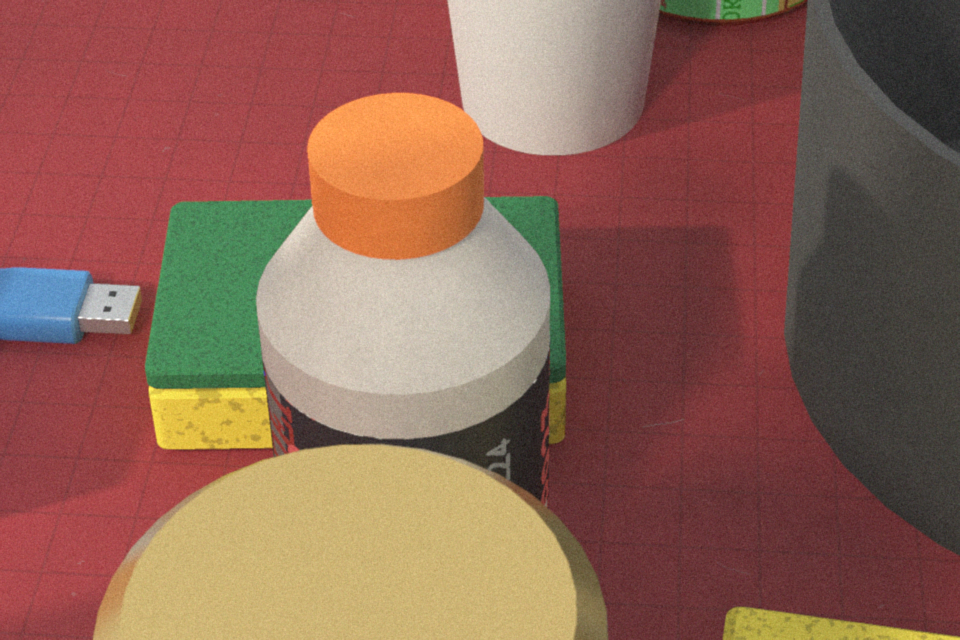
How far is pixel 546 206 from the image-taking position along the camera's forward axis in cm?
48.2

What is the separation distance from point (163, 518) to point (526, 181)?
10.17 inches

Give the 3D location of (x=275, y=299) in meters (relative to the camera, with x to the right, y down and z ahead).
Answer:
(-0.036, -0.004, 0.375)

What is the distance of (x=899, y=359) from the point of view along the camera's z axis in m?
0.418

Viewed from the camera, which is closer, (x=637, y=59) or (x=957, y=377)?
(x=957, y=377)

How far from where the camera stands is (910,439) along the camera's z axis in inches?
16.82

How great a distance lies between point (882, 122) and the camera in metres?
0.391

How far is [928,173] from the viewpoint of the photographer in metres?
0.385

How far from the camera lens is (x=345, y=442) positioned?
1.228ft

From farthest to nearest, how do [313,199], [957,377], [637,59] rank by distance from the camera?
[637,59], [957,377], [313,199]

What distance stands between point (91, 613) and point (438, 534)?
16.9 centimetres

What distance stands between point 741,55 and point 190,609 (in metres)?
0.335

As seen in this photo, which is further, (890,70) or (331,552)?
(890,70)

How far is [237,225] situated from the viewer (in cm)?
47.8

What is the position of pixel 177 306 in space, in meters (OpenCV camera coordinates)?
(-0.065, -0.003, 0.458)

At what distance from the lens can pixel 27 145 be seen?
54.3cm
